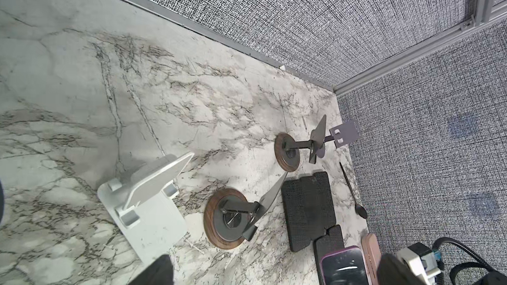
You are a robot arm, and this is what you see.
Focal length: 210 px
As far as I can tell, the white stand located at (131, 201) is 198 mm from the camera.
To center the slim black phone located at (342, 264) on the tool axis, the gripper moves 109 mm to the right and 219 mm down.
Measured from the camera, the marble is 272 mm away.
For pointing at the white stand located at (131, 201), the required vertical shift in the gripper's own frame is down.
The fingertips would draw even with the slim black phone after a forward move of 157 mm.
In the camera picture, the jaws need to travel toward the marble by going up.
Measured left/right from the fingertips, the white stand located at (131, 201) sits 134 mm to the left.
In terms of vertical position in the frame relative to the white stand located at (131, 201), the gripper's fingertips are further down.
